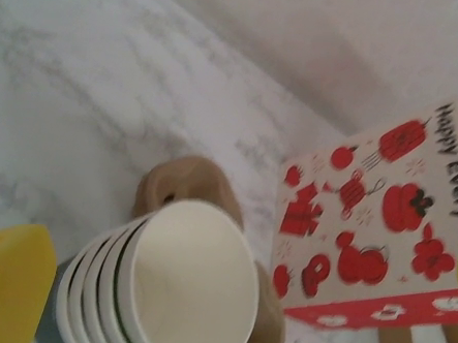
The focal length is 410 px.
> If the gripper swept sideways toward the brown moulded-pulp two-cup carrier at pixel (193, 177), which of its sides, right or left, would the gripper reach last, as seen from the camera?
left
> Suppose someone stood far beyond both objects, looking straight back toward the camera. Which would be nearer to them, the paper cup at pixel (186, 270) or the brown moulded-pulp two-cup carrier at pixel (193, 177)?
the brown moulded-pulp two-cup carrier
> In a 180-degree rotated copy of this photo, is the gripper to the left of the brown moulded-pulp two-cup carrier at pixel (193, 177)?
yes
